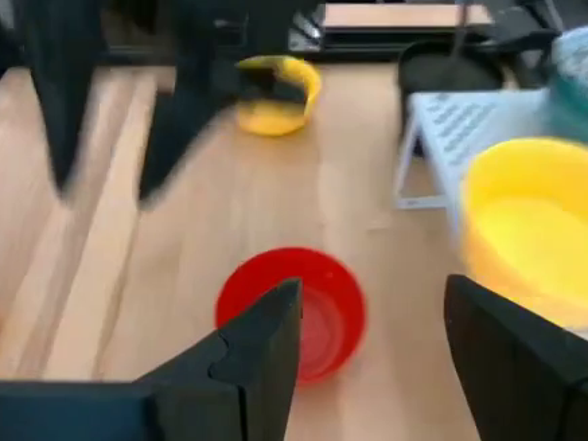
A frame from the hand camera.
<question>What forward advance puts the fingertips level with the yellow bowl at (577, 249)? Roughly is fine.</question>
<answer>The axial distance from the jaws to the yellow bowl at (577, 249) is 6 in.</answer>
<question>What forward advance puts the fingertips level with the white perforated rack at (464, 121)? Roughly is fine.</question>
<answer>The axial distance from the jaws to the white perforated rack at (464, 121) is 10 in.</answer>
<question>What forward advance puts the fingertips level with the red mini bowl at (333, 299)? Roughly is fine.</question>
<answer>The axial distance from the jaws to the red mini bowl at (333, 299) is 10 in.</answer>
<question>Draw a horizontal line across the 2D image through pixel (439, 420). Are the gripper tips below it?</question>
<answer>Nope.</answer>
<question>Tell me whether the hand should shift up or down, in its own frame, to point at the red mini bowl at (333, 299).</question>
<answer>In the gripper frame, pointing straight at the red mini bowl at (333, 299) requires the gripper to move down.</answer>
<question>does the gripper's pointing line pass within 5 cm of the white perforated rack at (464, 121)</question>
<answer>Nope.</answer>
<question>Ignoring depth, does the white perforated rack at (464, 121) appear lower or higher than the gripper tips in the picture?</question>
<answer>The white perforated rack at (464, 121) is higher in the picture.</answer>
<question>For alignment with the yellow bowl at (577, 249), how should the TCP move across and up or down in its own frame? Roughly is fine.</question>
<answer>In the tool frame, pointing the fingers straight at the yellow bowl at (577, 249) calls for a shift of 6 in to the right and 2 in down.</answer>
